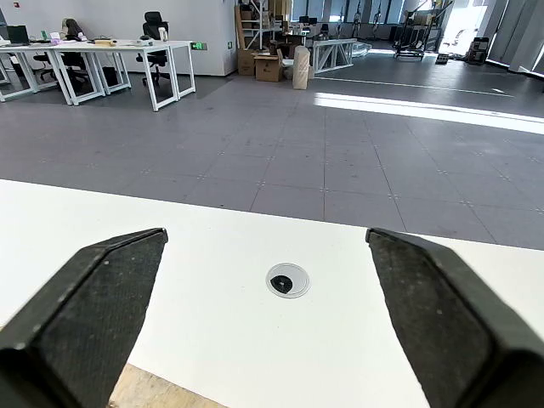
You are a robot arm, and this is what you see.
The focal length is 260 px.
The distance between the lens and point (159,388) is 9 inches.
Of point (23,280) and point (269,368), the more distant from the viewpoint is point (23,280).
In terms of distance to the camera, between point (127,374) and point (358,289) the larger belongs to point (358,289).
